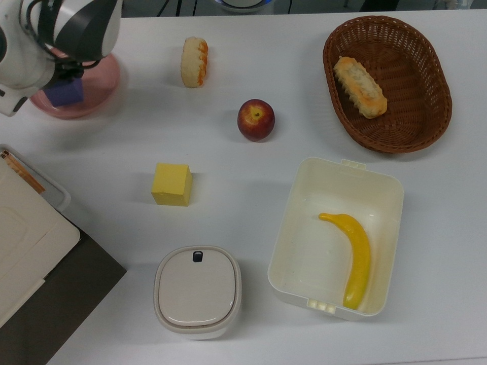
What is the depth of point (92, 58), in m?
0.657
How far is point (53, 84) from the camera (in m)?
0.788
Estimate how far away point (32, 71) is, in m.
0.657
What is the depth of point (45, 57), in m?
0.695
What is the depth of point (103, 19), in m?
0.623
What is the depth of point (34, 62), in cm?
64.7
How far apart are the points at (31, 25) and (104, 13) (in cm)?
9.9
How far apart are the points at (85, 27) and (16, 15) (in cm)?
8.6
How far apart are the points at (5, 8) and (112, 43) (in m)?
0.135
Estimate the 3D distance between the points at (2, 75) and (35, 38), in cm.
10.7
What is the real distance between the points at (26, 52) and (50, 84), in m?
0.167
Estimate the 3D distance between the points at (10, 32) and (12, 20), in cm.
2.1
